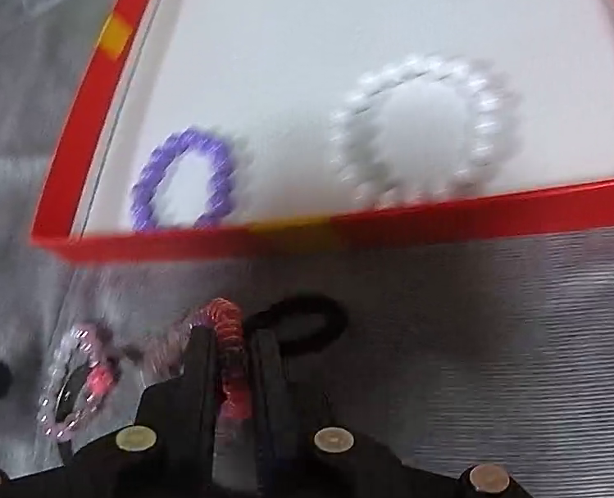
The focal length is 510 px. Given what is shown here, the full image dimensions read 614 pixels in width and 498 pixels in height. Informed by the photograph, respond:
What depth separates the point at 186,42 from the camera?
26.1cm

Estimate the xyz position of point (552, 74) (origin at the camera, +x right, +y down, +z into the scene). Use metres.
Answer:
(0.092, -0.061, 0.161)

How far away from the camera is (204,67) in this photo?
9.57 inches

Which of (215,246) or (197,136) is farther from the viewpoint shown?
(197,136)

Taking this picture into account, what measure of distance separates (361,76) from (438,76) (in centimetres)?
3.4

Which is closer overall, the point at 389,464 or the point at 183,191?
the point at 389,464

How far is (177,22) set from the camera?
27.4cm

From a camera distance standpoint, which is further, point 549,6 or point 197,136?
point 197,136

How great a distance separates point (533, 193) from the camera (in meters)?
0.127

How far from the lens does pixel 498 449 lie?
0.128 m

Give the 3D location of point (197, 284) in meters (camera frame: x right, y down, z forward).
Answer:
(-0.042, 0.014, 0.193)

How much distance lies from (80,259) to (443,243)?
0.164 meters

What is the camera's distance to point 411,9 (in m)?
0.200

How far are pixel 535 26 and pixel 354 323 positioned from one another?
0.134m

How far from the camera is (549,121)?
0.511 feet

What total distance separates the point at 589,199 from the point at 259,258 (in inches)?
4.57

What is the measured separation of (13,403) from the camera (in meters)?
0.209
